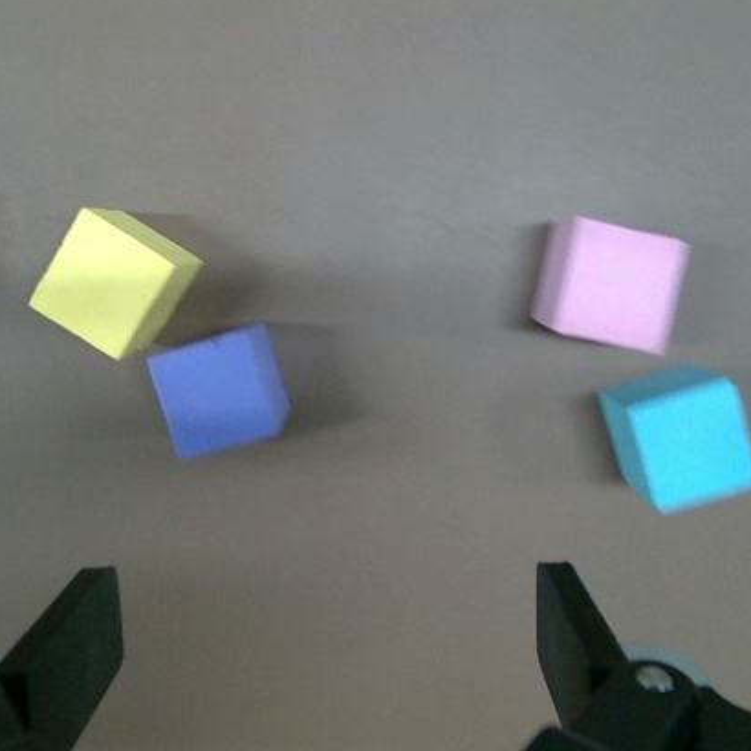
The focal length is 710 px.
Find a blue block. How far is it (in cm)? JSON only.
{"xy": [680, 436], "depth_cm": 38.7}
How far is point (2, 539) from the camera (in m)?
0.459
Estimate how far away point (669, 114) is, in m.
0.428
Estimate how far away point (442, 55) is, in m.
0.427
